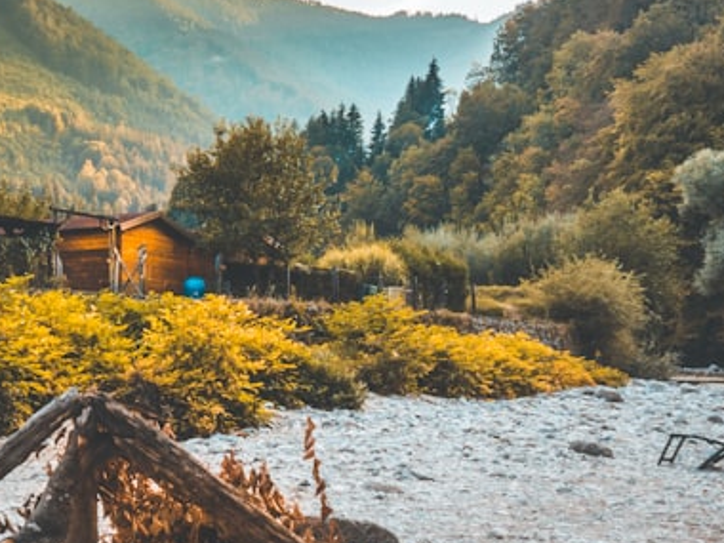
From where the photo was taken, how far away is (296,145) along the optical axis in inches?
1443

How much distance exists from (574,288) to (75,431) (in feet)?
82.5

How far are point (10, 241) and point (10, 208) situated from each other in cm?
1774

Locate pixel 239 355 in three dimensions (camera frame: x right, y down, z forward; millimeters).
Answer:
(-1593, 1064, 10087)

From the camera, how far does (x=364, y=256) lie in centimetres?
3010

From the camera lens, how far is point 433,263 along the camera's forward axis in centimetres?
2982

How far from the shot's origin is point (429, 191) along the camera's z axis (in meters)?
77.5

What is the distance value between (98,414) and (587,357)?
25.3 m

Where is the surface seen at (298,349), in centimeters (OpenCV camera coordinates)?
(-105, 121, 1245)

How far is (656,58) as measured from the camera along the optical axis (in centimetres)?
5893

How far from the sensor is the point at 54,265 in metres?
16.5

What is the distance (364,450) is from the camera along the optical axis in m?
9.58

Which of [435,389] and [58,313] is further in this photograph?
[435,389]

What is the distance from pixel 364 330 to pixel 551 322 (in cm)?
1242

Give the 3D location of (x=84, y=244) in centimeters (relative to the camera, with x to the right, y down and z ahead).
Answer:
(-1026, -102, 2839)

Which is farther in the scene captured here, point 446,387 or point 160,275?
point 160,275

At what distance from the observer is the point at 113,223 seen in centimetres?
2670

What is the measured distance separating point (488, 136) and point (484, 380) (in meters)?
67.4

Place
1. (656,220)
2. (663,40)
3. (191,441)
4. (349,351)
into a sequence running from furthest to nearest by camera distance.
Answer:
1. (663,40)
2. (656,220)
3. (349,351)
4. (191,441)

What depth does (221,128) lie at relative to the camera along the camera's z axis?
3636 centimetres

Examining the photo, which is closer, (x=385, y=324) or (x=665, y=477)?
(x=665, y=477)

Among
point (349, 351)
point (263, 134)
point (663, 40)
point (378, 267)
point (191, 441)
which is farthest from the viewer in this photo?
point (663, 40)

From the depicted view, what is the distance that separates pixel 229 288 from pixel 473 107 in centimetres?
6022
